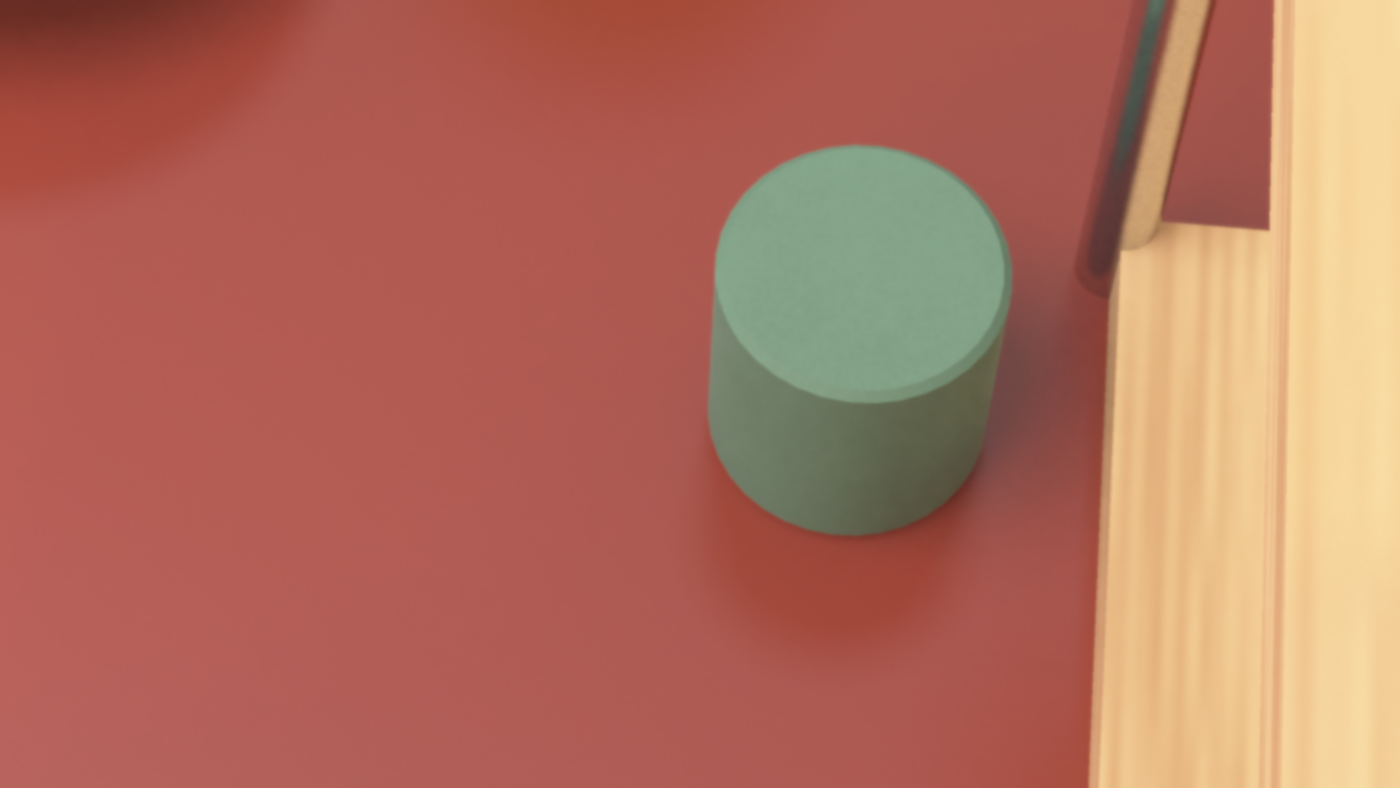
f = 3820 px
Quick check: how far is the cylinder located at 856,338 from the surface at 256,234? -> Just about 99 millimetres.
Give me the range from the camera to the surface at 459,426. -> The depth is 526 millimetres.
Camera distance of the surface at 538,602? -> Close to 514 millimetres.
The surface at 256,234 is further than the surface at 1355,0 by how much? -> About 180 millimetres.
What is the depth value of the cylinder located at 856,338? -> 488 millimetres from the camera.
Guess how far the surface at 789,480 is from the lens. -> Depth: 508 millimetres.
Let me know the depth of the surface at 822,273. -> About 492 millimetres.
